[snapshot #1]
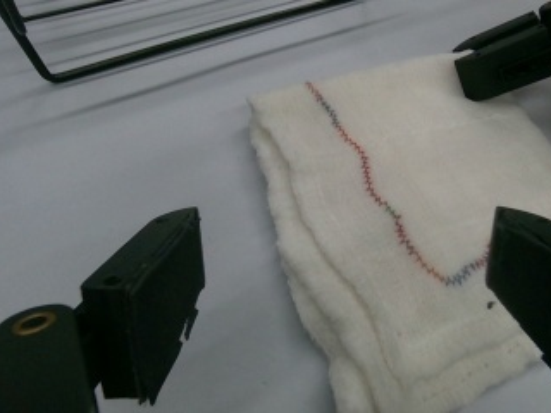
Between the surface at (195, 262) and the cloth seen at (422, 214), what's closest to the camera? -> surface at (195, 262)
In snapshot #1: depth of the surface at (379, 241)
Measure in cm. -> 13
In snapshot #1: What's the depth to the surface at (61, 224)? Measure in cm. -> 15
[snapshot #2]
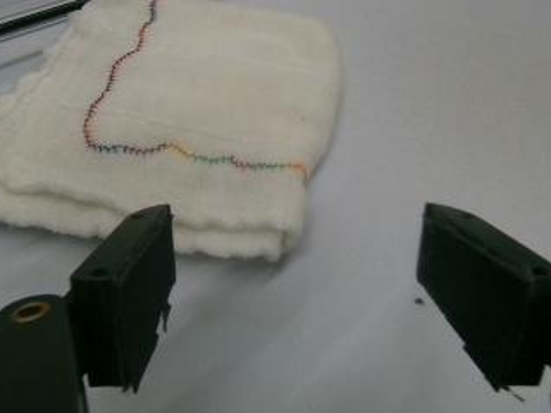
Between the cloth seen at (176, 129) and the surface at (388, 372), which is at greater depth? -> cloth seen at (176, 129)
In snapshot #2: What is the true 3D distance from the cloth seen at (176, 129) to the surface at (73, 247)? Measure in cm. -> 6
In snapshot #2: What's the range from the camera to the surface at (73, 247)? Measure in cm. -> 13
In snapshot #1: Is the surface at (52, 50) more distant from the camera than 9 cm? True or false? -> True
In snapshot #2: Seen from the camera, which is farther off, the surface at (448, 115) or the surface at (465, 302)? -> surface at (448, 115)
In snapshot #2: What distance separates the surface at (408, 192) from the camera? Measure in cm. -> 17
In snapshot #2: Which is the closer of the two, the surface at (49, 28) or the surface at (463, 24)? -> surface at (49, 28)
